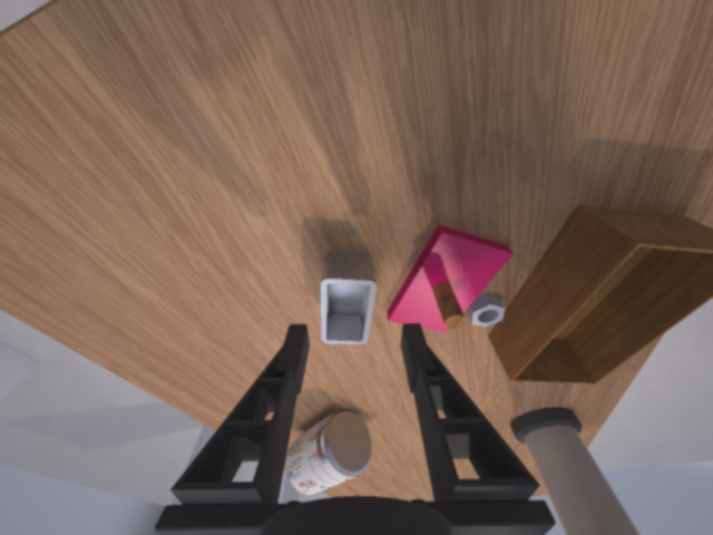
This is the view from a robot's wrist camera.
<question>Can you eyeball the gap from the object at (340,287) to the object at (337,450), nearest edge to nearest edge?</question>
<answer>Roughly 6.9 in.</answer>
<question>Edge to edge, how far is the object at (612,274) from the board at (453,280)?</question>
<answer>Roughly 1.2 in.</answer>
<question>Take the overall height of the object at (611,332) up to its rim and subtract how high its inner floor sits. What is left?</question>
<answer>Roughly 1.8 in.</answer>
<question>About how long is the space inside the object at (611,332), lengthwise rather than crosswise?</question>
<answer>Roughly 5.4 in.</answer>
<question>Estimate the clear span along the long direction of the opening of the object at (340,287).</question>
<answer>Roughly 2.4 in.</answer>
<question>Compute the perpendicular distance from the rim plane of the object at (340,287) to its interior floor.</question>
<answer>Roughly 1.1 in.</answer>
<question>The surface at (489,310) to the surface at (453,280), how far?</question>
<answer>Roughly 2.5 in.</answer>
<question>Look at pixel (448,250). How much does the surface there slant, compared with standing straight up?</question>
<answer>Roughly 90°.</answer>
